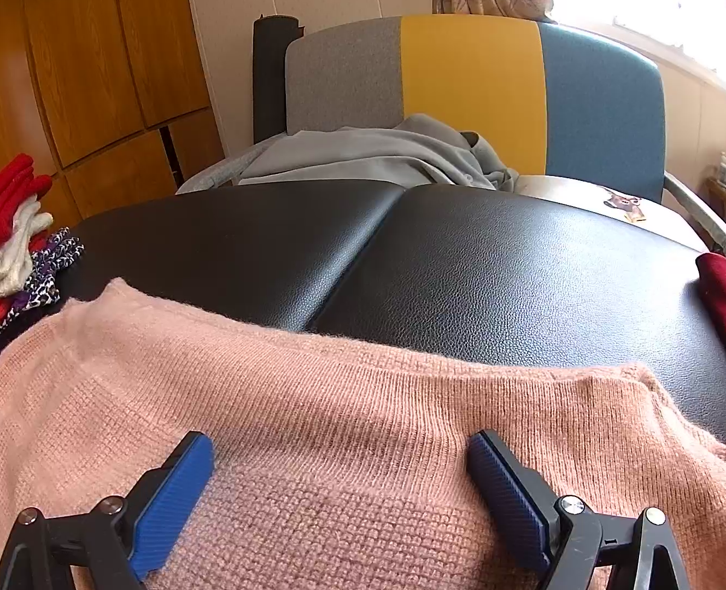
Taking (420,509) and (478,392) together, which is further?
(478,392)

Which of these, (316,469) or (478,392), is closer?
(316,469)

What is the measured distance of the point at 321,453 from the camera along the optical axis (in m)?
0.113

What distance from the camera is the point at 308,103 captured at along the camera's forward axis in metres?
0.906

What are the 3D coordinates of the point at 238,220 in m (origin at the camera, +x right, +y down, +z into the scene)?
(-0.148, -0.093, 0.386)

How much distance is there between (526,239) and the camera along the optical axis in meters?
0.287

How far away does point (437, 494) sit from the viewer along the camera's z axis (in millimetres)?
95

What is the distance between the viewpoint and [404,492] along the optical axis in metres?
0.096

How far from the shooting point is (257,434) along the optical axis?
11.8 centimetres

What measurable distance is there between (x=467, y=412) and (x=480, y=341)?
2.98 inches

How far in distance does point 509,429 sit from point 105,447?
17.2cm

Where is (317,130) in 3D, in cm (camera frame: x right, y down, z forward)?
(-12.5, -49.9, 93.2)

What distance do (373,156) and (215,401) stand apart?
2.160ft

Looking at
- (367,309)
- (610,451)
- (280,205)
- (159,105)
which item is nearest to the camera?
(610,451)

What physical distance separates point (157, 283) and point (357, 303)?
0.690 ft

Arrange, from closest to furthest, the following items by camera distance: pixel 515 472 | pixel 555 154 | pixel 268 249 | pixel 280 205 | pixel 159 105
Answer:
pixel 515 472 < pixel 268 249 < pixel 280 205 < pixel 555 154 < pixel 159 105

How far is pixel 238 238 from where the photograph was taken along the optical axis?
1.121ft

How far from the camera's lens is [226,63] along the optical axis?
109.6 centimetres

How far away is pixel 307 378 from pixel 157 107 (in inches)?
52.78

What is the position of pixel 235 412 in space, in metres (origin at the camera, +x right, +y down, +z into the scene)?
(-0.051, 0.047, 0.124)

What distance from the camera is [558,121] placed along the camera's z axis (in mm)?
677

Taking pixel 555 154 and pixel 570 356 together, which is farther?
pixel 555 154

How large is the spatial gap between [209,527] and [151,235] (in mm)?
444
